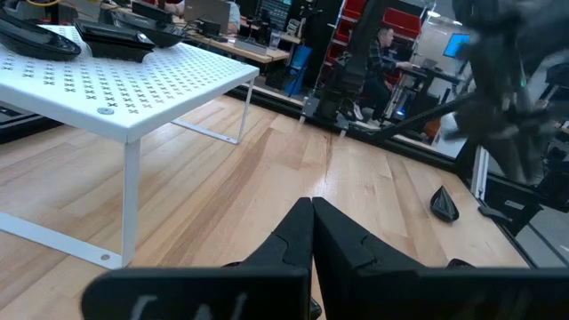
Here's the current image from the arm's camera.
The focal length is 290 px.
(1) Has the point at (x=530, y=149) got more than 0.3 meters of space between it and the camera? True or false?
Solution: true
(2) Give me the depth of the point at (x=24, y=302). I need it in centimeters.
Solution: The point at (x=24, y=302) sits about 20.6 centimeters away.
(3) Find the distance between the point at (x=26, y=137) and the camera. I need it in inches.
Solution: 14.7 inches or so.
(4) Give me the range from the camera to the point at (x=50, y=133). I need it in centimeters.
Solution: It's about 39.4 centimeters away.
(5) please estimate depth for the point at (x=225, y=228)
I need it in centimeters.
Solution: Roughly 33.1 centimeters.
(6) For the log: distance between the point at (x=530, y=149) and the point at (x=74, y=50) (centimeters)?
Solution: About 53.9 centimeters apart.
